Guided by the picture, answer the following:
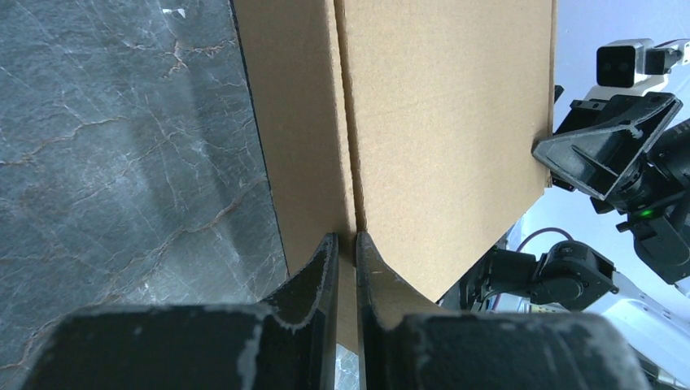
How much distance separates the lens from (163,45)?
5.25 inches

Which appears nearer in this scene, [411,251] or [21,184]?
[21,184]

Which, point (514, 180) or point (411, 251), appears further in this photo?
point (514, 180)

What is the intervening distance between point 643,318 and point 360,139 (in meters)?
0.46

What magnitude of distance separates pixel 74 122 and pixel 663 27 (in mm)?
756

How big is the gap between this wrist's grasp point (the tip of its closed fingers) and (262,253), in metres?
0.06

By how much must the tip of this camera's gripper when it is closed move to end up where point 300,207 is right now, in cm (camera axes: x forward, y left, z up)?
(1.6, 2.1, 1.3)

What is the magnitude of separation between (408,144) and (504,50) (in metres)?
0.11

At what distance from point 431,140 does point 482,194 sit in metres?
0.07

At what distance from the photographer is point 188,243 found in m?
0.15

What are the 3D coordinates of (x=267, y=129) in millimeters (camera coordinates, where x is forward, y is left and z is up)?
(164, 39, 31)

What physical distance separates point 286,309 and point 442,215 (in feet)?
0.45

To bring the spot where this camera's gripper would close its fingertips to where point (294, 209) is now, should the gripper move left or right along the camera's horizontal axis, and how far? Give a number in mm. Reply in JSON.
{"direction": "left", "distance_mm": 25}

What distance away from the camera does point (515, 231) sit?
27.23 inches

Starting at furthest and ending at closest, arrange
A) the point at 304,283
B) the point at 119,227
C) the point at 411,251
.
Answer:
the point at 411,251, the point at 119,227, the point at 304,283

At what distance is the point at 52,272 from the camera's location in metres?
0.11

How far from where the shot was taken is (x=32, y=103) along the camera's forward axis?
0.10 m

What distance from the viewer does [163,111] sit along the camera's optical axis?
0.14 meters

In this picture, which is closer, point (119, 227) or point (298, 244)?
point (119, 227)

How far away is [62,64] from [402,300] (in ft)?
0.41

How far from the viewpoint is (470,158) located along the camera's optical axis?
0.21m

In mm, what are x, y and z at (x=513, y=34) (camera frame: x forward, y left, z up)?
(227, -106, 105)

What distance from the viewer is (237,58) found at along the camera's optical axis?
0.16 meters

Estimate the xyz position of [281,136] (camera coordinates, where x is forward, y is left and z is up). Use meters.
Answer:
(0.158, 0.031, 0.027)

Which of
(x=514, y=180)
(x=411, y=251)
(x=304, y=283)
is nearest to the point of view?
(x=304, y=283)

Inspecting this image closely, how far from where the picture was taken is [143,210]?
13.4 centimetres

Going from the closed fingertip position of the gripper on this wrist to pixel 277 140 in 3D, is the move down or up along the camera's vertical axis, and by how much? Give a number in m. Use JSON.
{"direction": "up", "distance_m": 0.044}
